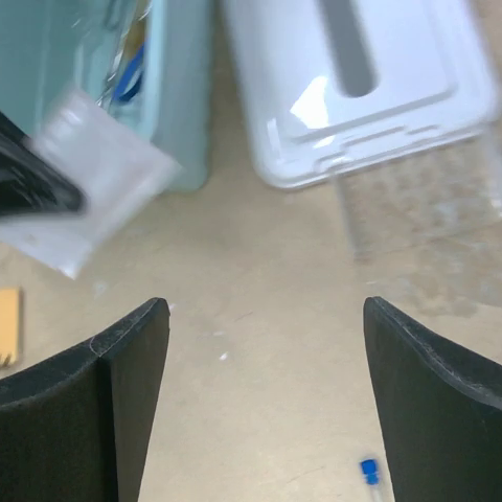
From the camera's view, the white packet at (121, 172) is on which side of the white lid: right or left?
Left.
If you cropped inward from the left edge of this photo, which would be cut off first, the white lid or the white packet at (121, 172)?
The white packet.
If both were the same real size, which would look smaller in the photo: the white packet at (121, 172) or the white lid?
The white lid.
